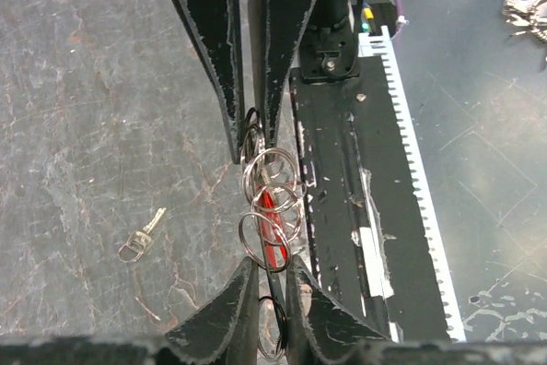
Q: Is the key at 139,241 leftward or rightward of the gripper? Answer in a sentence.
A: To grasp the key at 139,241, the jaws have to slide left.
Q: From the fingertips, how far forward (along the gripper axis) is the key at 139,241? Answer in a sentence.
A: The gripper's remaining advance to be level with the key at 139,241 is 15.1 cm.
